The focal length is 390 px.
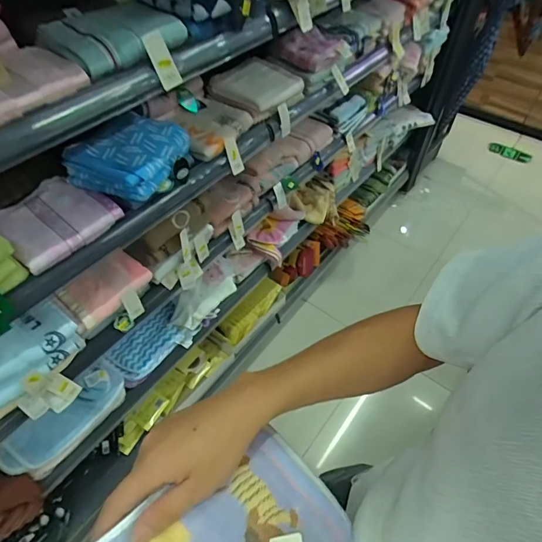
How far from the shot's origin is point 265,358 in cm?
195.3

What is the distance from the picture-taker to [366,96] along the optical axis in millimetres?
1486

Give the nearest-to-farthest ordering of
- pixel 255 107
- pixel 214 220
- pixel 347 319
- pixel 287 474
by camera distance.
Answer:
pixel 287 474
pixel 255 107
pixel 214 220
pixel 347 319

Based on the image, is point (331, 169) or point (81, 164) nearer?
point (81, 164)

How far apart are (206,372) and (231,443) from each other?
1.168 m

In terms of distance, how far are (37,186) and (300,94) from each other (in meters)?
0.686

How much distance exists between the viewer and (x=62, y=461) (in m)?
0.989

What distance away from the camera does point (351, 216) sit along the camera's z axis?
6.475ft

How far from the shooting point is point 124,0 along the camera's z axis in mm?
695

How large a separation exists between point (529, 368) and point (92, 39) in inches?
26.38

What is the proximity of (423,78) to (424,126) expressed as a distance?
320 millimetres

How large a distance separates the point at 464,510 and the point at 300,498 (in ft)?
0.462

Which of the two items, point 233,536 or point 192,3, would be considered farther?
point 192,3

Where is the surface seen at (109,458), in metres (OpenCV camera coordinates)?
(-0.519, 0.604, 1.264)

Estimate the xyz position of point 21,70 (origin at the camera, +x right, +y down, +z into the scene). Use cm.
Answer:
(-34.3, -27.6, 54.2)

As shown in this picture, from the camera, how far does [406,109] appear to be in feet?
6.389

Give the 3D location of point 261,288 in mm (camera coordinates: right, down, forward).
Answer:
(-40, 71, 1620)

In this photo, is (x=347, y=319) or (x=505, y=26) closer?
(x=347, y=319)

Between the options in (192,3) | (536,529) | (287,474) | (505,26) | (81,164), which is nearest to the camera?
(536,529)

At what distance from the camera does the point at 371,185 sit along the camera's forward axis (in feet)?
7.056

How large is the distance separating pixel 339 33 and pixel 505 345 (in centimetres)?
110.3

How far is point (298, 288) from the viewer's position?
171.7 centimetres

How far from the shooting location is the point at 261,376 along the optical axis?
0.366m
